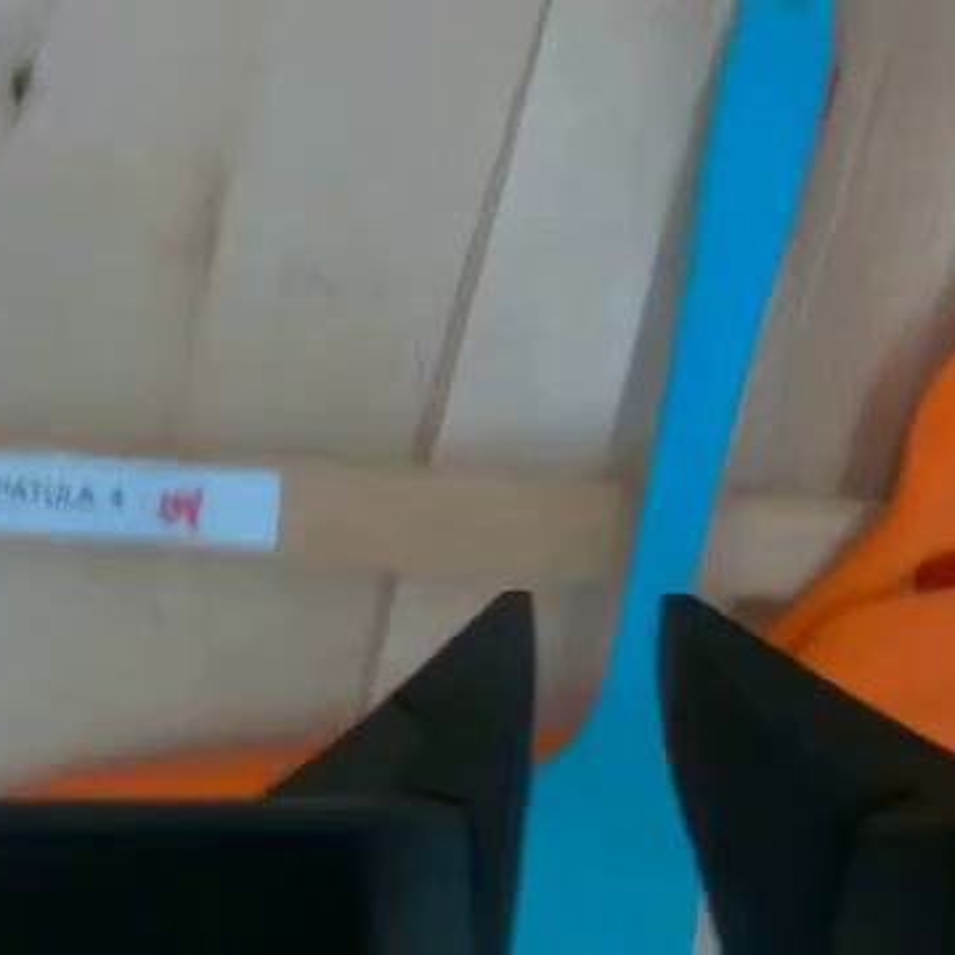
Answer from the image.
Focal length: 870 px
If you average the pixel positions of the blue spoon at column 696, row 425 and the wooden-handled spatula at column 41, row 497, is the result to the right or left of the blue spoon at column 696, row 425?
left
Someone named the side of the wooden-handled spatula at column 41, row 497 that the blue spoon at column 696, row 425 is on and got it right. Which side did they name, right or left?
right
